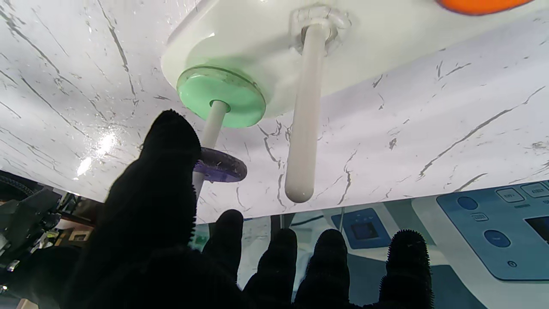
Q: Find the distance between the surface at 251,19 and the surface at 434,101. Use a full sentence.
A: The straight-line distance between the surface at 251,19 and the surface at 434,101 is 128 millimetres.
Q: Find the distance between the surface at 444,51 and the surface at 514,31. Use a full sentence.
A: The straight-line distance between the surface at 444,51 and the surface at 514,31 is 28 millimetres.
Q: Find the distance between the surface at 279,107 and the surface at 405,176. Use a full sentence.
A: The straight-line distance between the surface at 279,107 and the surface at 405,176 is 158 millimetres.
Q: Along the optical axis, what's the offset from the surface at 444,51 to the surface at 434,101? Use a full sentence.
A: Behind the surface at 444,51, at a greater camera distance, sits the surface at 434,101, by 29 millimetres.
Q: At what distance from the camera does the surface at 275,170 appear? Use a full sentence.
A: The range from the camera to the surface at 275,170 is 287 millimetres.
